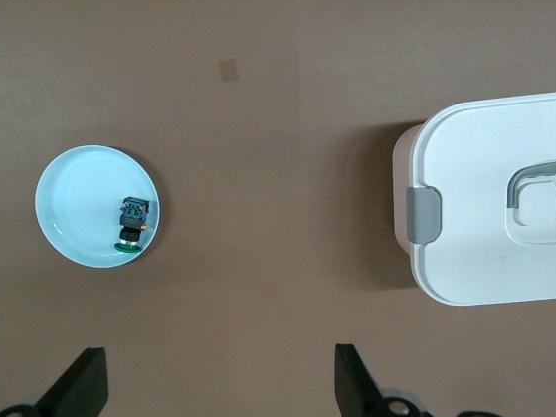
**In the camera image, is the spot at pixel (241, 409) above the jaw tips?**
No.

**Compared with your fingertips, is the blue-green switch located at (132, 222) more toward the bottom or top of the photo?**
Top.

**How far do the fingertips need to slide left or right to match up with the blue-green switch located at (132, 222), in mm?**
Left 157 mm.

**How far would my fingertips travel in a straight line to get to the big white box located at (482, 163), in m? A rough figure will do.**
0.38 m.

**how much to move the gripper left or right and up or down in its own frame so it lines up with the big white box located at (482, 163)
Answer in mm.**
Right 265 mm, up 86 mm.

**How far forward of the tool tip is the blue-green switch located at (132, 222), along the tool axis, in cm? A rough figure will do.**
40 cm.

